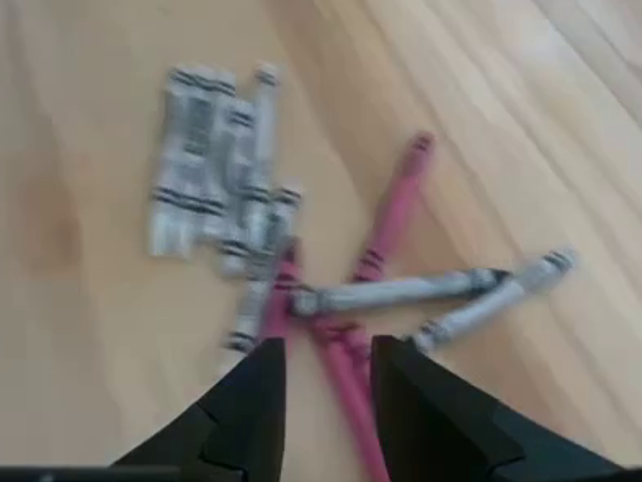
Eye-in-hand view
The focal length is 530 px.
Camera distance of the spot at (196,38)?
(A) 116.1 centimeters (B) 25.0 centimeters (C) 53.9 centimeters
(B) 25.0 centimeters
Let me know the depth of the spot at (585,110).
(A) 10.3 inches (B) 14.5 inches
(A) 10.3 inches
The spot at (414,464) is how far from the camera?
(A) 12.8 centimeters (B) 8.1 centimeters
(B) 8.1 centimeters
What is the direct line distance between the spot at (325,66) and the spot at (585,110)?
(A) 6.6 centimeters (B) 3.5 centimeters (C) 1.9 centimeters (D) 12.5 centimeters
(D) 12.5 centimeters
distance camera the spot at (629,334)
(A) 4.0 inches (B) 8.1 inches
(B) 8.1 inches
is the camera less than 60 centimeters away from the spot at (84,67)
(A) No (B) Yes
(B) Yes
